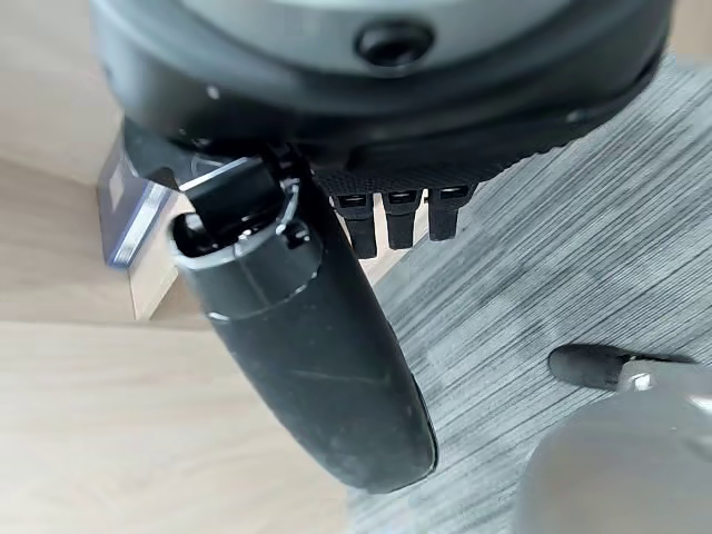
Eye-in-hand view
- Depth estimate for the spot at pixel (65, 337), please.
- The depth is 18.6 inches.
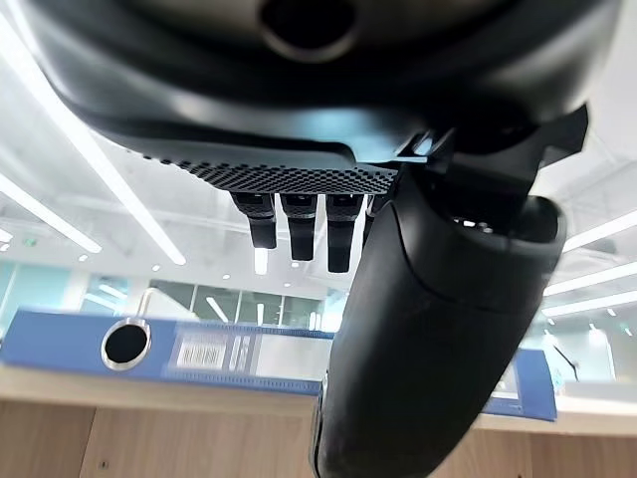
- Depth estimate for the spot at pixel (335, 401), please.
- The depth is 3.1 inches.
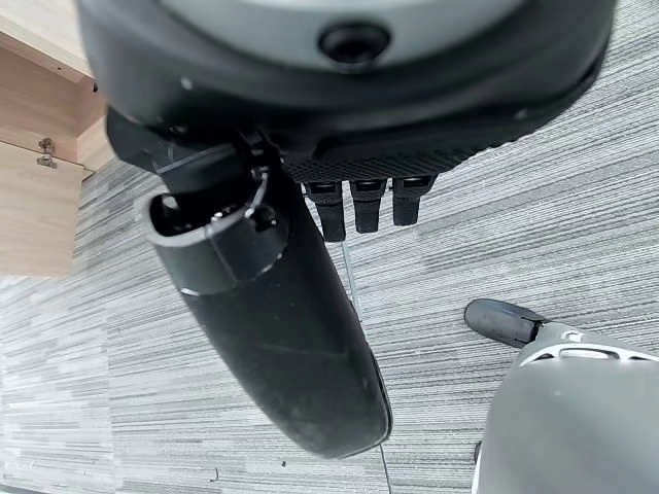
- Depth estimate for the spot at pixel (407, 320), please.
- The depth is 24.3 inches.
